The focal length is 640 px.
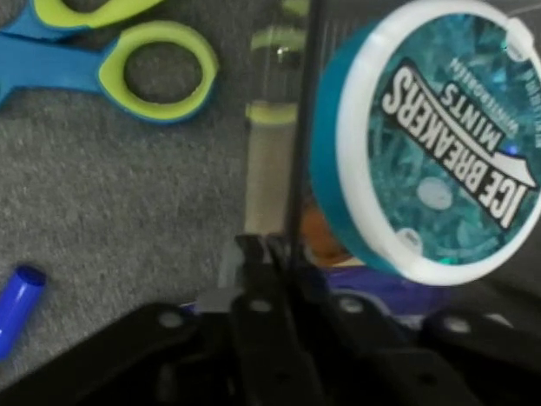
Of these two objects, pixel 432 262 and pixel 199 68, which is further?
pixel 199 68

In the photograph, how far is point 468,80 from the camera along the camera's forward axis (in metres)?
0.177

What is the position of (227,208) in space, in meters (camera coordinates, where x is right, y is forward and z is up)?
(-0.019, 0.289, -0.002)

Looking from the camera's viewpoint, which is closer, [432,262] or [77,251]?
[432,262]

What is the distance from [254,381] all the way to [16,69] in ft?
0.638

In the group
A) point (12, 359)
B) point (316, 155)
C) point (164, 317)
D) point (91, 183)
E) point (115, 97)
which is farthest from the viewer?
point (12, 359)

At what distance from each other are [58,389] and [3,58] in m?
0.186

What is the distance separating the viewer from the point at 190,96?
0.865 feet

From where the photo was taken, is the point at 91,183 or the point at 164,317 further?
the point at 91,183

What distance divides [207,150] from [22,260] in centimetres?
10.2

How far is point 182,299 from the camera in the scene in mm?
304

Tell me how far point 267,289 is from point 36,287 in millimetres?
183

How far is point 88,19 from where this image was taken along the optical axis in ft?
0.785

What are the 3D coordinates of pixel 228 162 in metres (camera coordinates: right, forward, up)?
(-0.019, 0.281, 0.018)

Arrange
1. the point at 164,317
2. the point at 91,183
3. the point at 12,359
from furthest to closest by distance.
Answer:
1. the point at 12,359
2. the point at 91,183
3. the point at 164,317

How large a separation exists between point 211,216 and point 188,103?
5.7 centimetres

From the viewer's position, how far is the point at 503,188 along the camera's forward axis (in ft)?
0.604

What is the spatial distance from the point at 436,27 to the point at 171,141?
0.134 meters

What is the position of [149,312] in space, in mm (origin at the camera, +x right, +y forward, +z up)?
(-23, 118, -21)

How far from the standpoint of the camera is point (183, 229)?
11.42 inches

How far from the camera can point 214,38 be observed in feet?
0.854

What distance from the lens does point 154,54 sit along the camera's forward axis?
0.838ft

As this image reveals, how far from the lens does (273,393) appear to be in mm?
94
